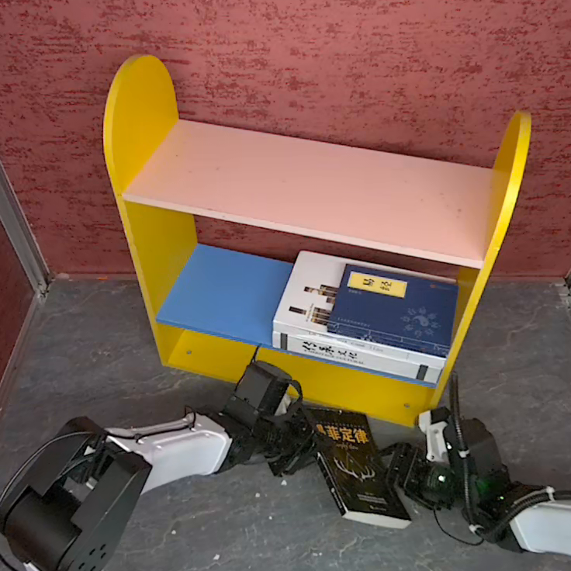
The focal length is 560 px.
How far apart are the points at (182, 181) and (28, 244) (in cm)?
55.8
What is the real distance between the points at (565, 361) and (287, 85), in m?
0.745
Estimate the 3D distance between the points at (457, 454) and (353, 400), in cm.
31.5
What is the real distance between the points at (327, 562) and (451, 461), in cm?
25.9
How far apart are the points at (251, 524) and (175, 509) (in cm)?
12.7
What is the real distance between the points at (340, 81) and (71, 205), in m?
0.585
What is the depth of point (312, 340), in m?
0.901
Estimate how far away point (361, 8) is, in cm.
84.4
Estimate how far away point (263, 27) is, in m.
0.864
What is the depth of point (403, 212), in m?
0.764
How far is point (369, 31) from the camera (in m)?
0.870
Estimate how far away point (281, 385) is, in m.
0.769
